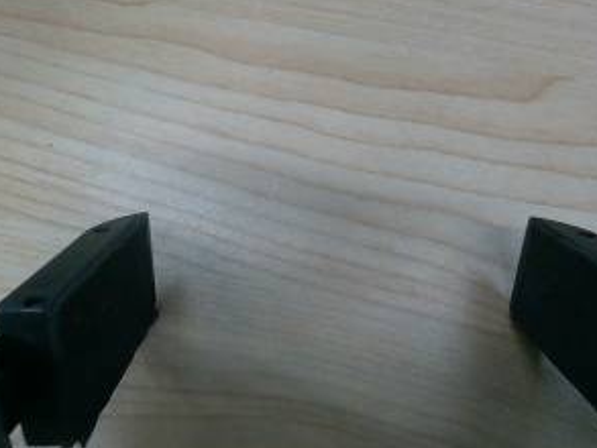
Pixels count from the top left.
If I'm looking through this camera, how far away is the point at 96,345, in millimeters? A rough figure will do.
67 mm
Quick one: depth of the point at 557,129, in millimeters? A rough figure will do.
125 mm
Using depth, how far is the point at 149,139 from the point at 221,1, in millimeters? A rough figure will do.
60 mm
